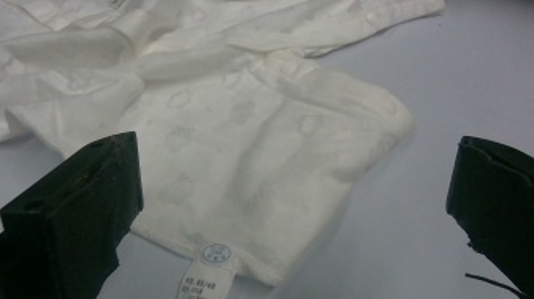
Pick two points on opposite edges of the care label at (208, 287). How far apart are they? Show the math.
Actual size ≈ 2.0 cm
Edges: (185, 276), (226, 295)
Size in the image = sqrt((226 - 185)^2 + (295 - 276)^2) = 45 px
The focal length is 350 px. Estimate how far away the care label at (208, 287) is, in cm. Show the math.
Distance = focal length * actual size / size in the image = 350 * 2.0 / 45 = 15.6 cm
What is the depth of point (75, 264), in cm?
6.3
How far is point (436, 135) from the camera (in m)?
0.215
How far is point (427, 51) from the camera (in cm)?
27.5
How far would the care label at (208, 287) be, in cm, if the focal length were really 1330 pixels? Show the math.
Distance = focal length * actual size / size in the image = 1330 * 2.0 / 45 = 59.1 cm
